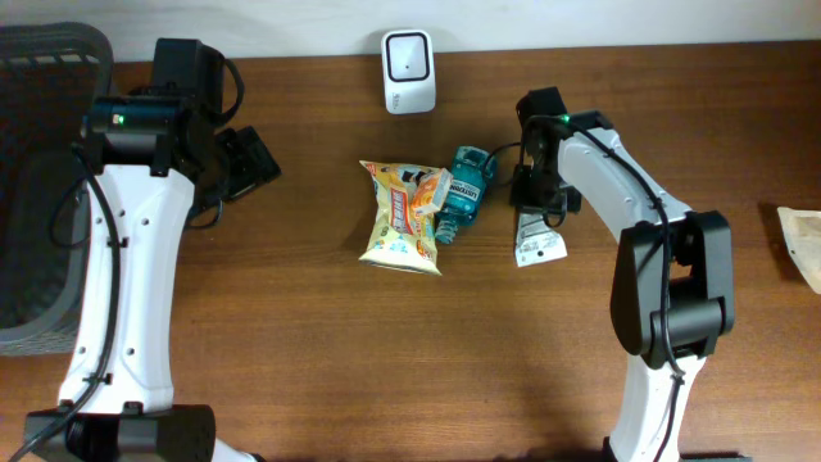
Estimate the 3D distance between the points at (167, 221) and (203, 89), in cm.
14.9
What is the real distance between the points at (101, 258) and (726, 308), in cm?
52.0
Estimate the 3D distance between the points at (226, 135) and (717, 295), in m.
0.511
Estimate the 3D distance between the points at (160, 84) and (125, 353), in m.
0.236
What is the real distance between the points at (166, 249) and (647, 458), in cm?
54.4
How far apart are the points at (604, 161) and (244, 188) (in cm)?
38.3
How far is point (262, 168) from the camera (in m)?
0.652
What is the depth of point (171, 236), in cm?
45.3
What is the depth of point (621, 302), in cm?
55.3
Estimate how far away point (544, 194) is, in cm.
81.2
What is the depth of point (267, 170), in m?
0.652
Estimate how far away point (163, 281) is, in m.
0.443
